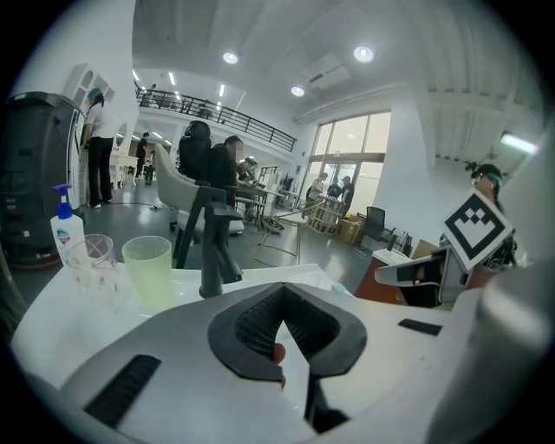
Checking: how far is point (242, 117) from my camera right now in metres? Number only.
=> 4.58
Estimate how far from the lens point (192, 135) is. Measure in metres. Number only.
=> 0.90
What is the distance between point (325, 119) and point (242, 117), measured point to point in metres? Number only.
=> 3.61
